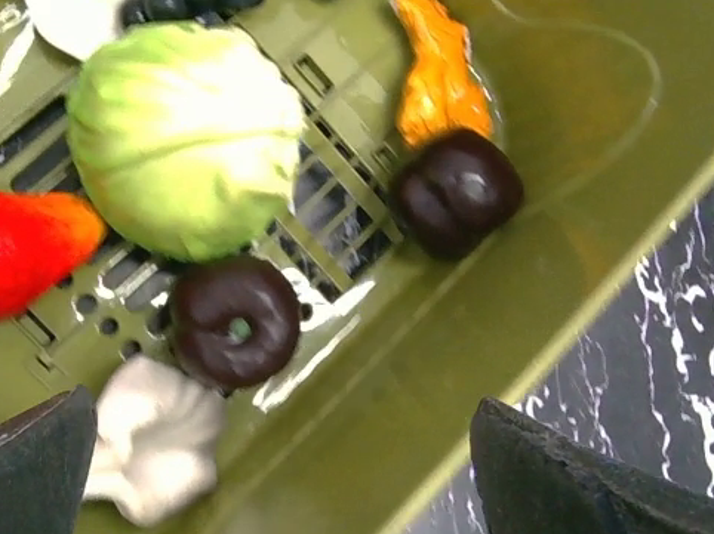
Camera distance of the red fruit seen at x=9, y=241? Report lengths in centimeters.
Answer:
~26 centimeters
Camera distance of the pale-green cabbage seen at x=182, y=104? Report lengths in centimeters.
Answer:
~24 centimeters
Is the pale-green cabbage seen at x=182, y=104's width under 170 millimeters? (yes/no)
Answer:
Yes
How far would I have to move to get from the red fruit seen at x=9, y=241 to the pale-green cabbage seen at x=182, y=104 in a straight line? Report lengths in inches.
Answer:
~4 inches
